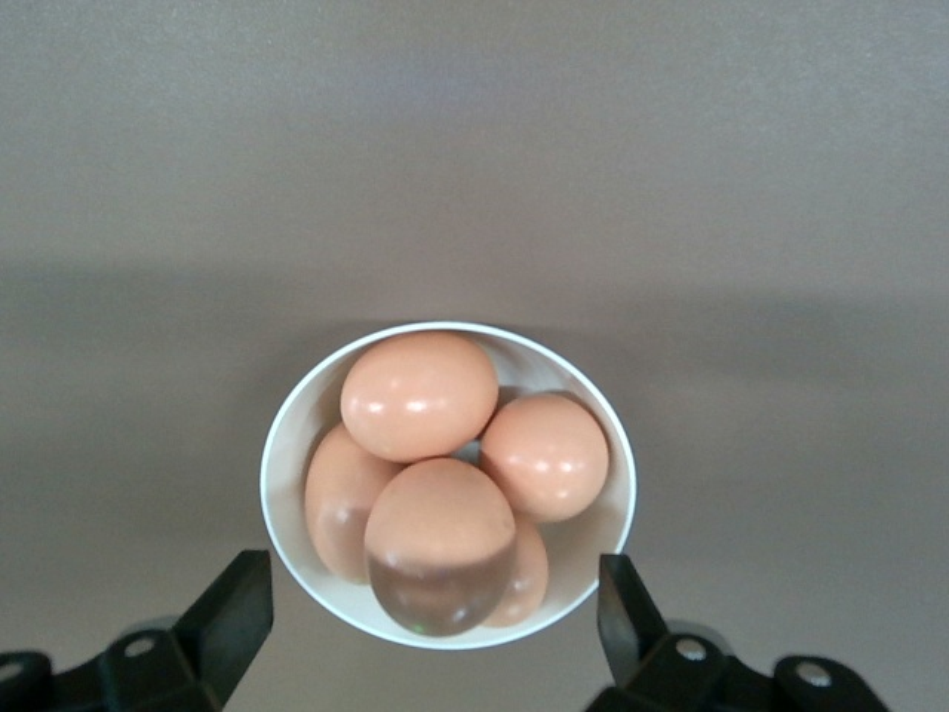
fingertip-to-bowl seen at [292, 430] lateral offset = left by 4.9 centimetres
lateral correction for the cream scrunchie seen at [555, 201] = not found
top egg in frame = yes
